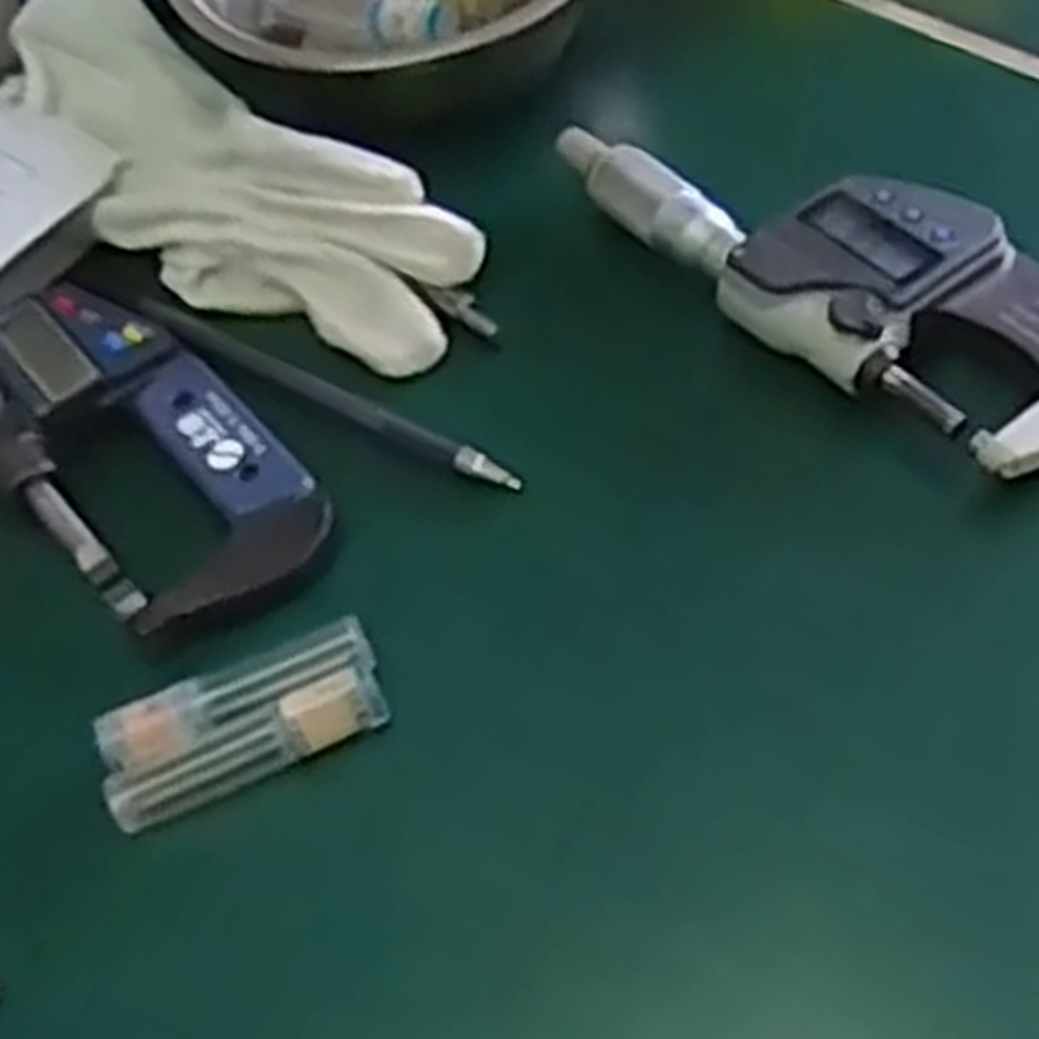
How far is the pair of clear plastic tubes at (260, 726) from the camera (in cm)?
32.4
